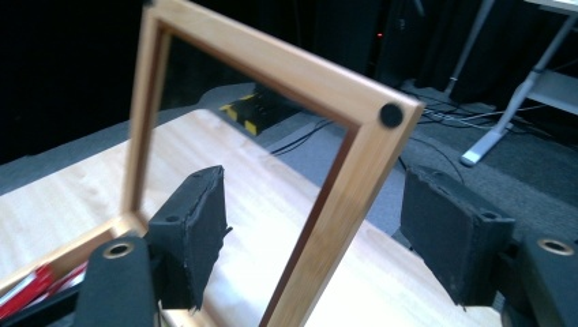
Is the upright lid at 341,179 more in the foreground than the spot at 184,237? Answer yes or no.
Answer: no
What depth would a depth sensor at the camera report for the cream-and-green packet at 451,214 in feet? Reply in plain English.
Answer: I can't find the cream-and-green packet in this picture.
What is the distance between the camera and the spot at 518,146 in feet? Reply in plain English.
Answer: The spot at 518,146 sits about 5.1 feet away.
